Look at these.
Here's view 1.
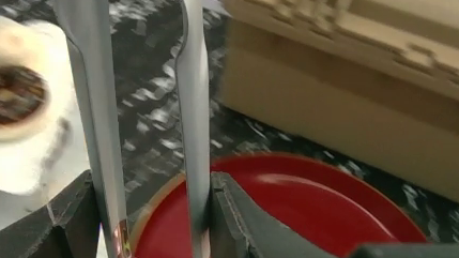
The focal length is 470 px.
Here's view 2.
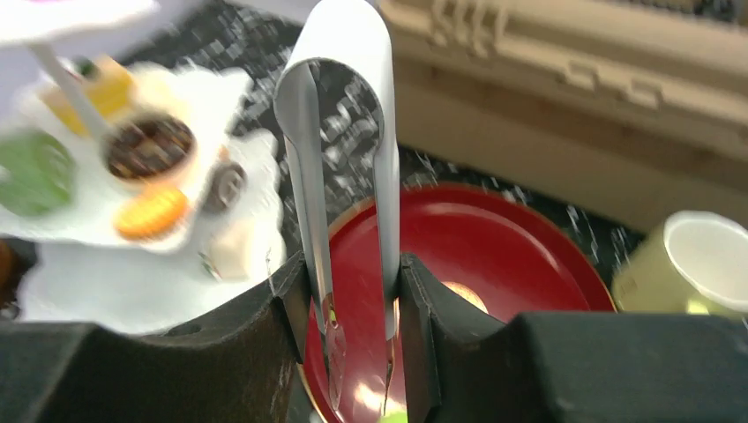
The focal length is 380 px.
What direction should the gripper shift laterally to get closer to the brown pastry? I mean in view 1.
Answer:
left
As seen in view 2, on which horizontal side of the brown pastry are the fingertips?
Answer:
right
